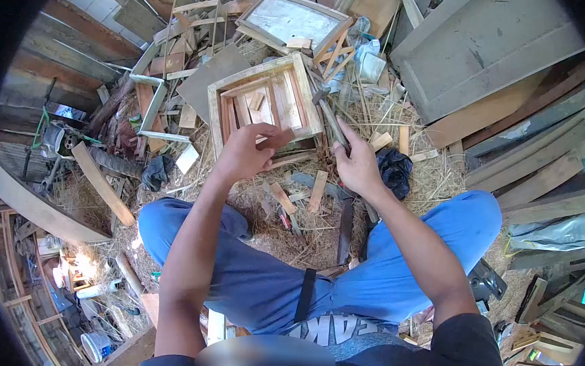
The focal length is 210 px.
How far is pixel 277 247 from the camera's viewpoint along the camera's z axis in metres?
0.770

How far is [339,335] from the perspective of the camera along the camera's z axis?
0.253 metres

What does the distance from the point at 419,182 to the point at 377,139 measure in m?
0.231

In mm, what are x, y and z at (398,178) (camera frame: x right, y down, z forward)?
(358, -19, 645)

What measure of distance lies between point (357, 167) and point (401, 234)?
0.451 ft

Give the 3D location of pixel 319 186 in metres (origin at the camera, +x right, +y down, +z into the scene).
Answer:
(0.094, 0.010, 0.713)

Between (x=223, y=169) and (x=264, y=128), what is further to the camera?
(x=264, y=128)

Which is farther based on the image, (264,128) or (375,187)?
(264,128)

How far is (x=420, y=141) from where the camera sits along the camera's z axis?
67.9 centimetres

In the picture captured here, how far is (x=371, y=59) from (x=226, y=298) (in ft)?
3.031

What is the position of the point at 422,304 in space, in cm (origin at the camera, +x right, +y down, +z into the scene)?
(28.5, 26.5, 33.5)

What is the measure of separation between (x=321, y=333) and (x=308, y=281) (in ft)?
0.567

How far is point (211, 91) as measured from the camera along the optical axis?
1.783 ft

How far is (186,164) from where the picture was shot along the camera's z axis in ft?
2.853

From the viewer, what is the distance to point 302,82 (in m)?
0.492

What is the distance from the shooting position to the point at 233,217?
61.7 cm

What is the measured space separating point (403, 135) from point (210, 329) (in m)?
1.077

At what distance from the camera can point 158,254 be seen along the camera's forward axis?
0.984 feet

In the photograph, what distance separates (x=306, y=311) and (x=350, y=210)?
0.413 metres

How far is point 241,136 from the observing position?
1.065 ft
